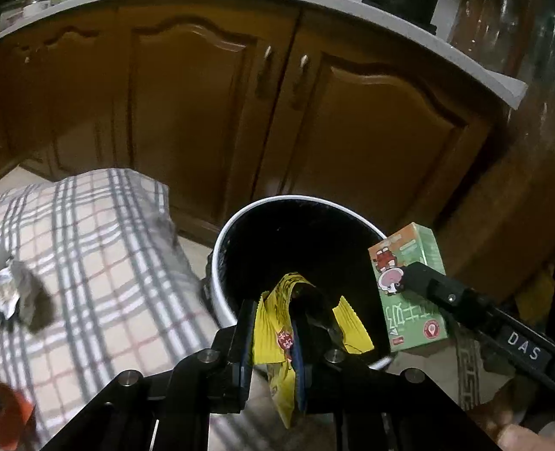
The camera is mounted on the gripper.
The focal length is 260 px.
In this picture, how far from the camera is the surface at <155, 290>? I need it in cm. About 19.3 cm.
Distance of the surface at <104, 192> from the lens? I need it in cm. About 26.6 cm.
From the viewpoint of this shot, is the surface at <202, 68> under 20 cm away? No.
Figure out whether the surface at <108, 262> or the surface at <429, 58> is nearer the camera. The surface at <108, 262>.
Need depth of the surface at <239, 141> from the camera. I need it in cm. About 58.9 cm.
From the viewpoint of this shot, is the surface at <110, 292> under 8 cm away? No.
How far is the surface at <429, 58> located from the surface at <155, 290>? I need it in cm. About 56.8 cm.
